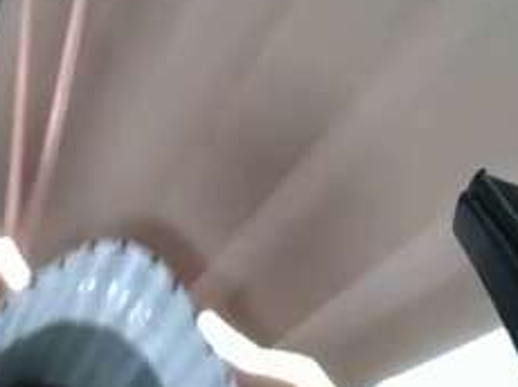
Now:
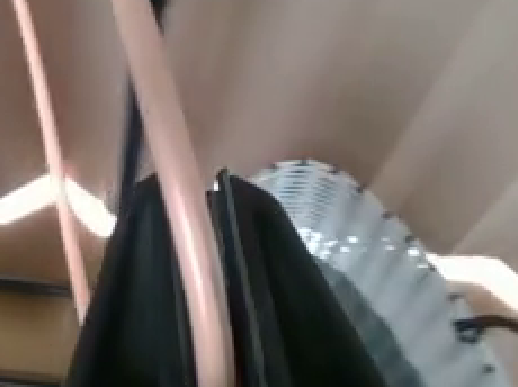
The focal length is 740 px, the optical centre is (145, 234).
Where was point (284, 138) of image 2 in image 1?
[128, 211]
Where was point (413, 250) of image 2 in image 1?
[211, 356]
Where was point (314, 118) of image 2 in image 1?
[153, 196]
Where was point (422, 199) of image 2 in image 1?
[254, 287]
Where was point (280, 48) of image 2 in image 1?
[126, 124]
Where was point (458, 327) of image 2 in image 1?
out of view
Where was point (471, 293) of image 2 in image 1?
out of view
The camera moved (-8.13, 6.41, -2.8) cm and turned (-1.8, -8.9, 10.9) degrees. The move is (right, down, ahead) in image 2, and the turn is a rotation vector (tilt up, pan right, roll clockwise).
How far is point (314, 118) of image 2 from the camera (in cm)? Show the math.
Match in image 1: (153, 196)
Lens distortion: small
Without the rotation = (153, 196) rotated by (1.8, 8.9, -10.9) degrees = (259, 160)
Disparity in x = 259 - 314 = -55 px
Pixels from centre = 259 - 145 = 114 px
Depth = (focal length · move right - pixels from centre · move ahead) / disparity = (740 · (-8.13) - 114 · (-2.8)) / (-55) = (-6016.2 - (-319.2)) / (-55) = -5697 / (-55) = 103.6 cm
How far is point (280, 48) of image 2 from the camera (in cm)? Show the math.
Match in image 1: (126, 124)
Lens distortion: small
Without the rotation = (126, 124) rotated by (1.8, 8.9, -10.9) degrees = (218, 94)
Disparity in x = 218 - 280 = -62 px
Pixels from centre = 218 - 145 = 73 px
Depth = (focal length · move right - pixels from centre · move ahead) / disparity = (740 · (-8.13) - 73 · (-2.8)) / (-62) = (-6016.2 - (-204.4)) / (-62) = -5811.8 / (-62) = 93.7 cm
